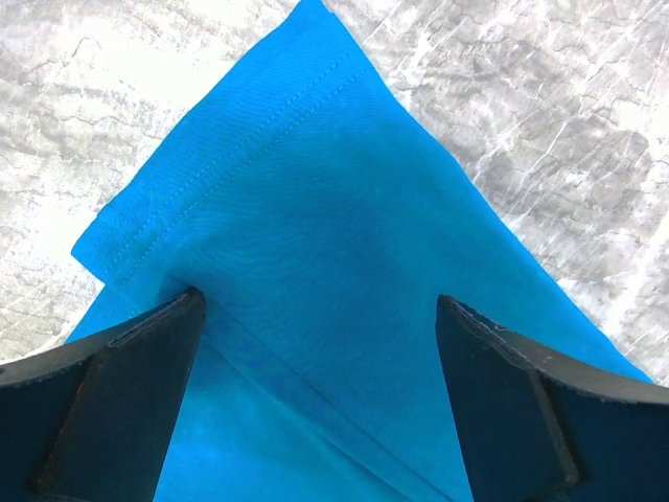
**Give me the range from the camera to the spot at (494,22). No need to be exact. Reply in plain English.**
Approximately 0.14 m.

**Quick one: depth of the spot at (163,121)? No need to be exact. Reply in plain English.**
About 0.14 m.

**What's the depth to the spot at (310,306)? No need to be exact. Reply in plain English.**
It's 0.16 m away.

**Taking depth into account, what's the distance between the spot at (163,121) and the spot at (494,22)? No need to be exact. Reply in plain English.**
Somewhere around 0.12 m.

